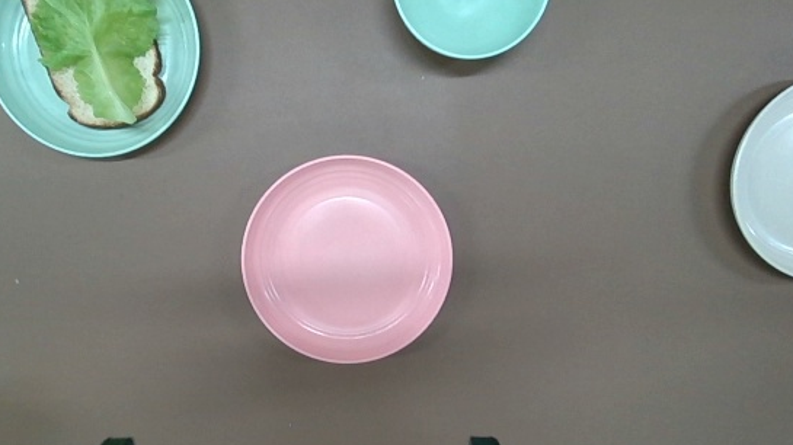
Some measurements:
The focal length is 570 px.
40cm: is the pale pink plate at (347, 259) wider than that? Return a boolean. false
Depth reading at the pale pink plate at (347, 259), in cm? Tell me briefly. It's roughly 55.2cm from the lens.
